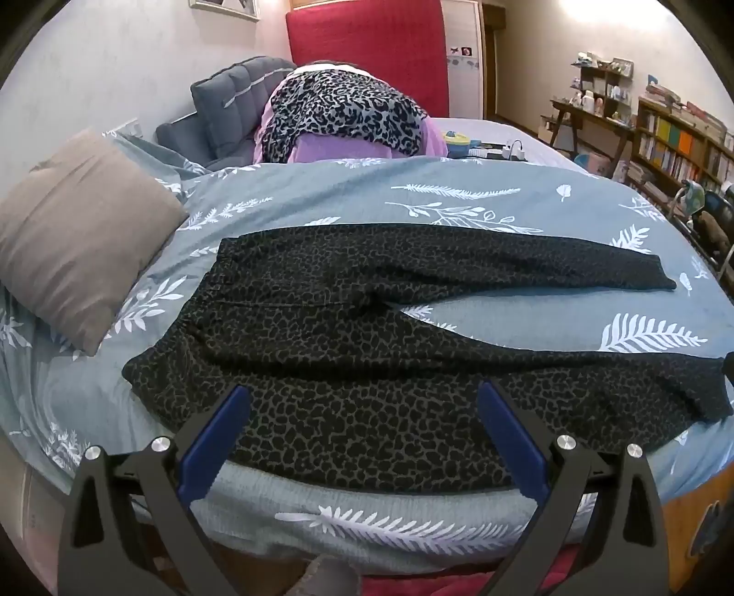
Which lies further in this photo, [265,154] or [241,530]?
[265,154]

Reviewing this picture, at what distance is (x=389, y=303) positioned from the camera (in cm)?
34.7

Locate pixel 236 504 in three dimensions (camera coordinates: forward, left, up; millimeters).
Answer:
(175, 105, -165)

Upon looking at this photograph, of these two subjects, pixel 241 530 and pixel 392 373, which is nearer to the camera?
pixel 241 530

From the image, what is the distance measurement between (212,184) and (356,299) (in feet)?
2.007

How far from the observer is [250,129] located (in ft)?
3.909

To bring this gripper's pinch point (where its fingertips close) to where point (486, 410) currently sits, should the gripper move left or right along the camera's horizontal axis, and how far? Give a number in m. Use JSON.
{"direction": "right", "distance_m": 0.049}

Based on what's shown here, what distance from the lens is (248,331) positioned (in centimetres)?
31.8

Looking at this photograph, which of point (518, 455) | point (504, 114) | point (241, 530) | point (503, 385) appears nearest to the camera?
point (518, 455)

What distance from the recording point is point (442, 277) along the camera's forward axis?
0.357m

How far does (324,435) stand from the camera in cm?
22.3

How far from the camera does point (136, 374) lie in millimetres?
233

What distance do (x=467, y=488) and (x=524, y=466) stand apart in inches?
6.01

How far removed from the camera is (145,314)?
1.152 feet

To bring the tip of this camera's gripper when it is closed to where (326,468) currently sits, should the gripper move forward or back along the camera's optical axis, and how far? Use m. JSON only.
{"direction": "forward", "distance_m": 0.070}

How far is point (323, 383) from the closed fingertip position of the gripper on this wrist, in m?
0.148

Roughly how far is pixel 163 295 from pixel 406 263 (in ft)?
1.283

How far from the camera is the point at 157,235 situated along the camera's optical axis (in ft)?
1.527

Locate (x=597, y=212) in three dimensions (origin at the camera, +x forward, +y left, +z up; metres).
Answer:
(0.484, -0.564, 0.224)

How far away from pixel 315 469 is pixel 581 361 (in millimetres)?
297

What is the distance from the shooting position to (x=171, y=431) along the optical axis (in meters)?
0.214

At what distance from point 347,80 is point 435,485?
55.30 inches

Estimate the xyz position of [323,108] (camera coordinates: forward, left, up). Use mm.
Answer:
(876, 151, 742)

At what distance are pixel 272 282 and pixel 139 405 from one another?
0.767ft

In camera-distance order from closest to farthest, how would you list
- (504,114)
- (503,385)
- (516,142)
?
(503,385) → (516,142) → (504,114)

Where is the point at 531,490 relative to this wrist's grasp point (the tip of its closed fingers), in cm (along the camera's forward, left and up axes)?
(-7.2, -4.9, -1.9)

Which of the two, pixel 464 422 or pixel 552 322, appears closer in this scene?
pixel 464 422
